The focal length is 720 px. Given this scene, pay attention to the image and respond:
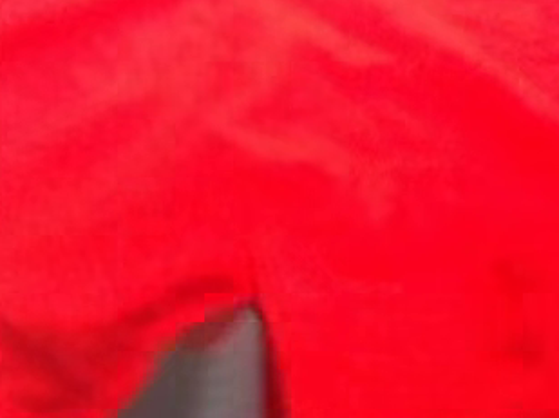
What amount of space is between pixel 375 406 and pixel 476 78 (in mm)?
87

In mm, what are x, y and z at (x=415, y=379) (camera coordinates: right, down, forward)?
(21, 26, 107)

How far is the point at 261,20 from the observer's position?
16.8cm

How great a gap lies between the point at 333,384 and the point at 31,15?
0.103 meters

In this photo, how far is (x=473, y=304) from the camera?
0.120 meters

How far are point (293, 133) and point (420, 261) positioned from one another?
0.123 ft

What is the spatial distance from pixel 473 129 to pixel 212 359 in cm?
9.4

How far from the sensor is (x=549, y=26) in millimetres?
180

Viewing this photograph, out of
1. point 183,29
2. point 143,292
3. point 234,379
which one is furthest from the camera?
point 183,29

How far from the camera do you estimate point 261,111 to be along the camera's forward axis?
147 millimetres

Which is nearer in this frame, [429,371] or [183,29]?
[429,371]

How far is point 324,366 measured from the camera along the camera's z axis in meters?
0.106

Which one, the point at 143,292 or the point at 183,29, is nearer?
the point at 143,292

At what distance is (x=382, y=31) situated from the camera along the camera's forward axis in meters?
0.168

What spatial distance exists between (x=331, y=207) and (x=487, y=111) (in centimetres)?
4.9

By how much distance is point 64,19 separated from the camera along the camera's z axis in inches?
6.20

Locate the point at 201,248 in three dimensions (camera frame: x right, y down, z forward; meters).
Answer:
(-0.013, 0.007, 0.121)

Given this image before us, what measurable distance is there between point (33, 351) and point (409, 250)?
64 millimetres

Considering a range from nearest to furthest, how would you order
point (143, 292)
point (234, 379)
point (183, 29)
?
point (234, 379)
point (143, 292)
point (183, 29)

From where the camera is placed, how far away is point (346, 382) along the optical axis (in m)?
0.105

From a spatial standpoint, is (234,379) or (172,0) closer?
(234,379)

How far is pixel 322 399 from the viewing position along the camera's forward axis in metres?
0.103

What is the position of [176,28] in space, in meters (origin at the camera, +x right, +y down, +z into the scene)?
(-0.022, -0.040, 0.163)
